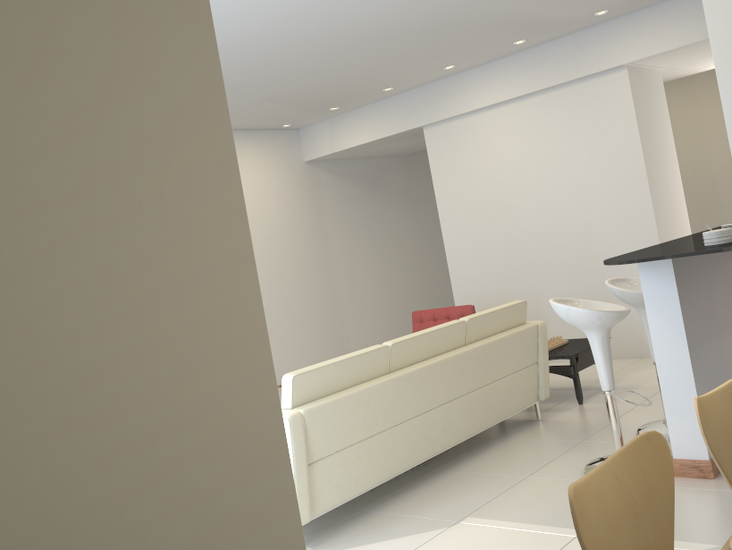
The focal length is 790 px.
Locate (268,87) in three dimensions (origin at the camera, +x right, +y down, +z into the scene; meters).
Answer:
(-0.93, -1.80, 7.53)

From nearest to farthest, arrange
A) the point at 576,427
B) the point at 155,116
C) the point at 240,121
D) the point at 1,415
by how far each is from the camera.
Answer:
the point at 1,415, the point at 155,116, the point at 576,427, the point at 240,121

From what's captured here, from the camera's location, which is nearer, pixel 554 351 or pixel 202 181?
pixel 202 181

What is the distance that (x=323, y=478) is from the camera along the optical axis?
14.0 feet

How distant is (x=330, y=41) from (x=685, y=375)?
378 centimetres

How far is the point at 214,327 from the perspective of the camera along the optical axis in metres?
1.93

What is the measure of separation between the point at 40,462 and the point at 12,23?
2.95 ft

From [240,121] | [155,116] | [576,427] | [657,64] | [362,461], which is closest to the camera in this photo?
[155,116]

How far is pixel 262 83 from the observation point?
24.1ft

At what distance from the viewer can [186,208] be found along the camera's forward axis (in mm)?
1908

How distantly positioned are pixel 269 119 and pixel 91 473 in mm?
7849

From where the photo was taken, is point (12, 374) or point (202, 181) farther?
point (202, 181)

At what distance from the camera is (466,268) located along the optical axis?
8.81m

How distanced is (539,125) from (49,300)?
6.92 meters

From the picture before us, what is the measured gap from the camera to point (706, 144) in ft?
33.3

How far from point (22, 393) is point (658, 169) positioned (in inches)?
273

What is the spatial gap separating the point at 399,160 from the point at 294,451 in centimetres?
799

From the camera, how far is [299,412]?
4.10 m

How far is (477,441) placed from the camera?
18.8 feet

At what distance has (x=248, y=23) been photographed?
5.48 m

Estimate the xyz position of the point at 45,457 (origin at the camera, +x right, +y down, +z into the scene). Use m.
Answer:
(-0.63, 0.36, 1.61)

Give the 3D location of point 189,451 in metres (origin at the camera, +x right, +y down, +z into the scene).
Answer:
(-0.40, 0.40, 1.85)

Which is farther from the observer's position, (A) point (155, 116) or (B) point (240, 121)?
(B) point (240, 121)
